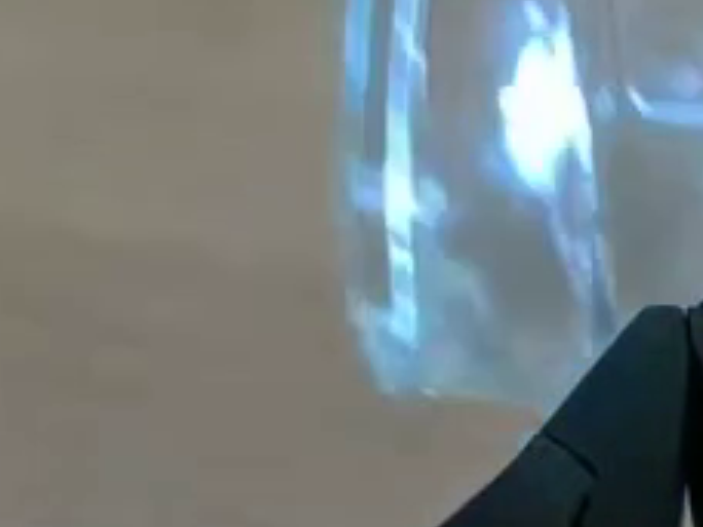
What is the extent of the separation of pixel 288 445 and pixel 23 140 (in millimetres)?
64

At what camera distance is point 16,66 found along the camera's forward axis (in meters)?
0.174

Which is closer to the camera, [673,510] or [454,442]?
[673,510]

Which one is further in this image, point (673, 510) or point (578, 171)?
point (578, 171)

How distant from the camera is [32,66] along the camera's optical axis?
0.174 metres

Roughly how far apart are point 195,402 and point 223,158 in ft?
0.126

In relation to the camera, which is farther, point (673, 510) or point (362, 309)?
point (362, 309)

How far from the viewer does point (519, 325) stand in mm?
150

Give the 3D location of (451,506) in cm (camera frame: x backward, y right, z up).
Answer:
(-16.0, 1.6, -3.8)

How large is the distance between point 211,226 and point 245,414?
1.18 inches

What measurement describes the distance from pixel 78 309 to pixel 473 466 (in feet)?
0.215

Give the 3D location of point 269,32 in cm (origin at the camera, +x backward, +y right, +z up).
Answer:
(-17.0, -1.3, 3.8)

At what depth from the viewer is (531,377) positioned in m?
0.150

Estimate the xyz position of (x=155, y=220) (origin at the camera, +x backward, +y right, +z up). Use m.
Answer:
(-0.169, -0.030, 0.007)

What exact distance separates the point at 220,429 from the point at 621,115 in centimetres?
7.9

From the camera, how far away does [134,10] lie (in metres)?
0.173

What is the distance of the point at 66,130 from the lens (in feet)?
0.565

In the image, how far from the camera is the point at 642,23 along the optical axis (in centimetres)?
15.4

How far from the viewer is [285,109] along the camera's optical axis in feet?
0.554

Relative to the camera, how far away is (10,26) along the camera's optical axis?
17.4 cm
